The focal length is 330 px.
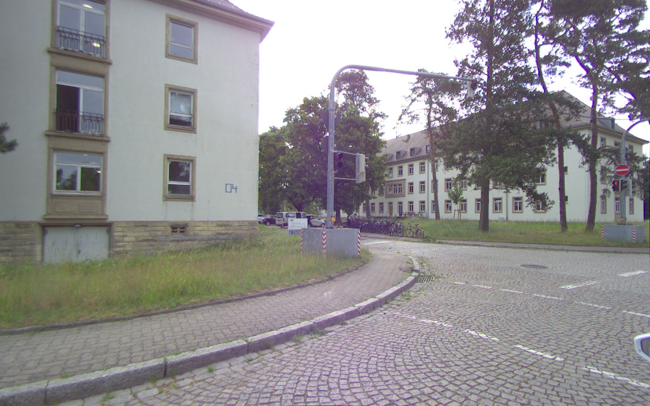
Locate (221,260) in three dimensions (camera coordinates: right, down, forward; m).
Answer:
(-2.57, 1.28, 8.07)

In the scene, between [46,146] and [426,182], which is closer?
[46,146]

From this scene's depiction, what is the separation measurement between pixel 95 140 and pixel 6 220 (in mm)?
4607

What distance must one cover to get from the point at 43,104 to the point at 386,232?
826 inches

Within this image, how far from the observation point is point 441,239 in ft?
63.8

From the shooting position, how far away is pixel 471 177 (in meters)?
19.3

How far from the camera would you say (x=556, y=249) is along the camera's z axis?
14.3 meters

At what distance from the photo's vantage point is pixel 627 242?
1730 centimetres

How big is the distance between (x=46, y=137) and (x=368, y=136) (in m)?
25.7

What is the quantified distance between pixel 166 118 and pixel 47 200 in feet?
20.3

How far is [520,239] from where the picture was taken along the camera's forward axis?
18.5 metres

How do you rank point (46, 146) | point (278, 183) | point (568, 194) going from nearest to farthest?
point (46, 146) → point (568, 194) → point (278, 183)

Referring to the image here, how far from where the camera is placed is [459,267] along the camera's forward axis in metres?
9.90

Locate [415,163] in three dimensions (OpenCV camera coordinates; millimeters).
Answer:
(16647, -7541, 62925)

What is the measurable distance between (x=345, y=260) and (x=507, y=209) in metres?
45.5

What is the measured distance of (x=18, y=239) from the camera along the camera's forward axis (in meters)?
13.9

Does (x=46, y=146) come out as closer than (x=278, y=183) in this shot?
Yes

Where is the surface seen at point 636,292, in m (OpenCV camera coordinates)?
(6.01, 1.63, 6.49)

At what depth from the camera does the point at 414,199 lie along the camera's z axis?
6303 centimetres

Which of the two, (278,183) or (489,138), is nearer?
(489,138)

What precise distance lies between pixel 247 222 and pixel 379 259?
1018 cm

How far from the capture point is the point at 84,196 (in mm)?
15098

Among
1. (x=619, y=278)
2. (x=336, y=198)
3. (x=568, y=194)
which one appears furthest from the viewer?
(x=568, y=194)
